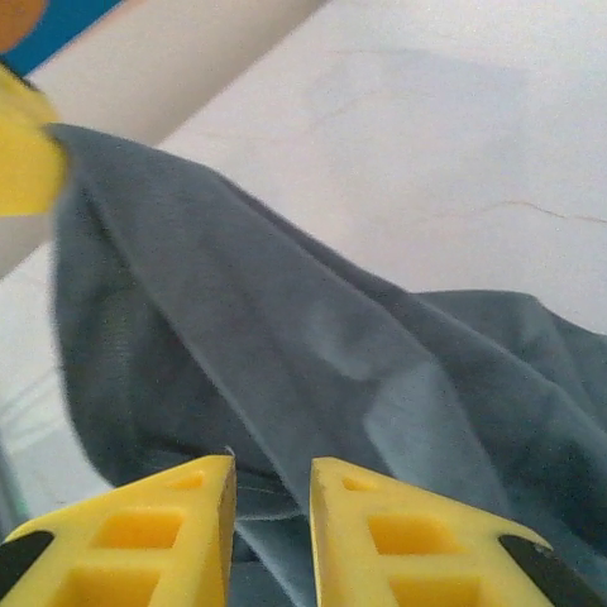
Would a 10 cm advance of the TCP along its approach vector fall short of the cloth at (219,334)?
1) No 2) Yes
1
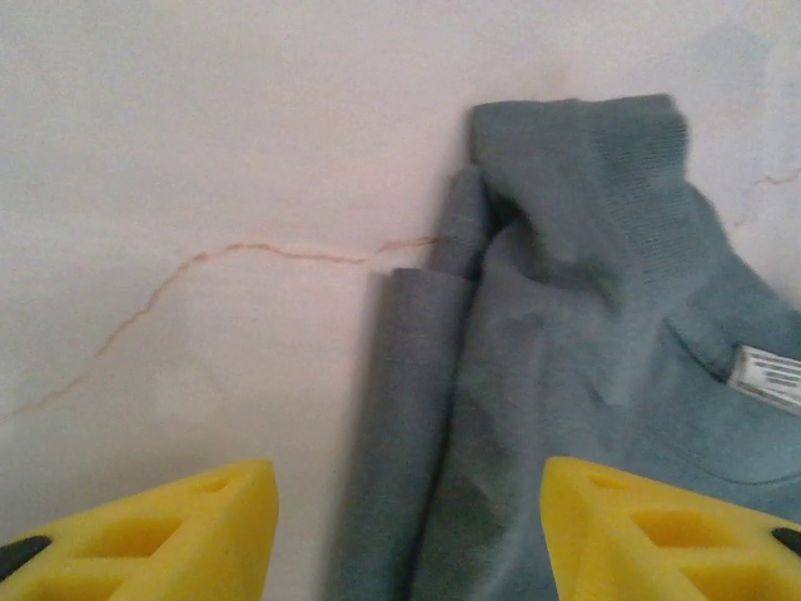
Would a 10 cm advance of the TCP along its approach vector fall short of the small pale tag?
1) No 2) Yes
1
